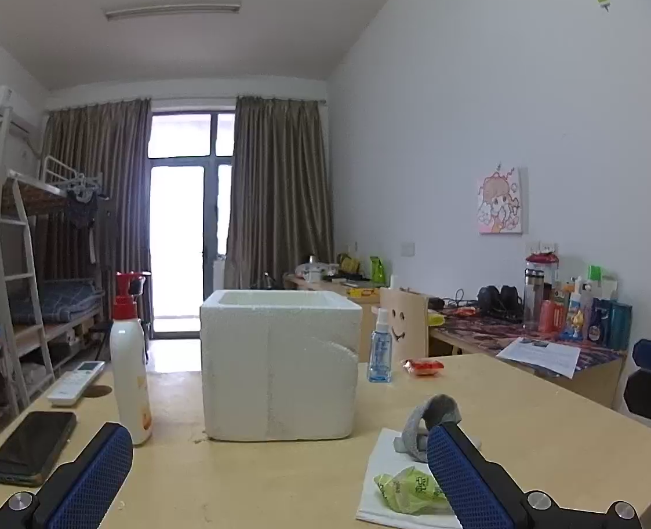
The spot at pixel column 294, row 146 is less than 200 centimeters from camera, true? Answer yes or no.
No
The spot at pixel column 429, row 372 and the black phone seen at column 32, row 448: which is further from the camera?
The spot at pixel column 429, row 372, by depth.
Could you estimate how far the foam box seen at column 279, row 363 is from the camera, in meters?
Close to 0.371 meters.
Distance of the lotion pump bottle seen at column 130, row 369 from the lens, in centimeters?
The camera is 32.9 centimeters from the lotion pump bottle seen at column 130, row 369.
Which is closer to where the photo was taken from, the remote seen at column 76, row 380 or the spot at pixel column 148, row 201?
The remote seen at column 76, row 380 is nearer the lens.
